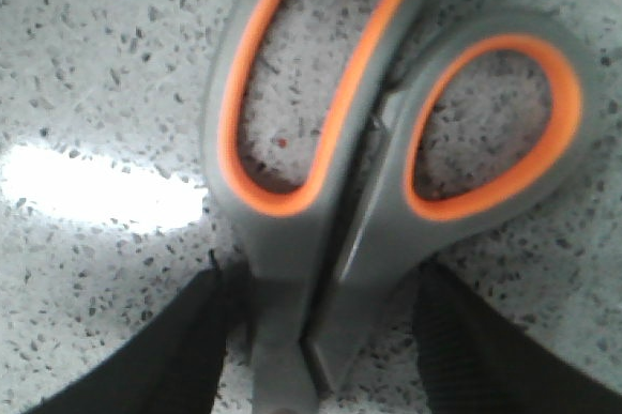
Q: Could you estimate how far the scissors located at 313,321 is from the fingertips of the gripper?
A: 0.5 centimeters
